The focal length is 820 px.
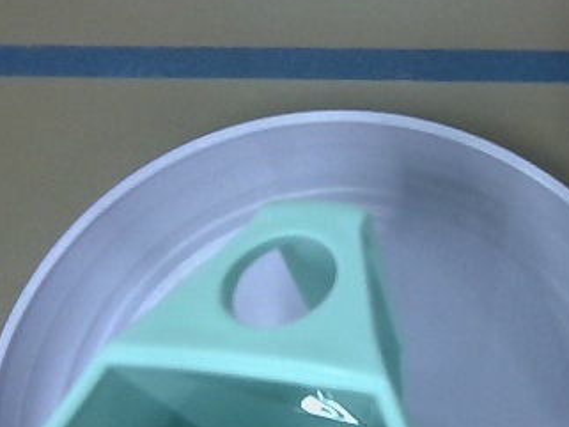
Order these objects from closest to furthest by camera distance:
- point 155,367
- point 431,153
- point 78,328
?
1. point 155,367
2. point 431,153
3. point 78,328

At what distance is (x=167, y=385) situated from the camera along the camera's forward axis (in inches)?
6.41

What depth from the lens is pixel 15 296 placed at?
26.4 centimetres

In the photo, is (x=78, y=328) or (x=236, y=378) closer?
(x=236, y=378)

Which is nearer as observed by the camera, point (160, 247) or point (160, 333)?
point (160, 333)

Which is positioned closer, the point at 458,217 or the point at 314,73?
the point at 458,217

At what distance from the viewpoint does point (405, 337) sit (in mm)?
234

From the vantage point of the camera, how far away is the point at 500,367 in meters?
0.228

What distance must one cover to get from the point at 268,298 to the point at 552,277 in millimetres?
82

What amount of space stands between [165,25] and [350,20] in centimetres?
5.6

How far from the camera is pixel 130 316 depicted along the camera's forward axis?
0.810 feet

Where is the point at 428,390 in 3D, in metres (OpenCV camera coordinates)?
(0.041, 0.051, 0.232)

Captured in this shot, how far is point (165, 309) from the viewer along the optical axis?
0.183m

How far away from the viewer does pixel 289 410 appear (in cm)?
21.6

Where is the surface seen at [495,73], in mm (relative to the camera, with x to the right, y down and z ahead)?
(63, -42, 243)

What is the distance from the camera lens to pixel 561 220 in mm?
215

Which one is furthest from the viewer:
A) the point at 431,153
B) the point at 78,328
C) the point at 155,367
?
the point at 78,328

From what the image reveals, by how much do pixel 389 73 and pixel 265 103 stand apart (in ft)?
0.126

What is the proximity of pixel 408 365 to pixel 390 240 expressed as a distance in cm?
3.7

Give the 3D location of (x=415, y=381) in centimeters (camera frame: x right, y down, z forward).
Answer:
(3.8, 4.9, 23.3)

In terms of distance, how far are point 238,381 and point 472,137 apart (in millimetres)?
91

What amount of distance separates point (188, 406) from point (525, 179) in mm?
106

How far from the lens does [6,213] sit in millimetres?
267
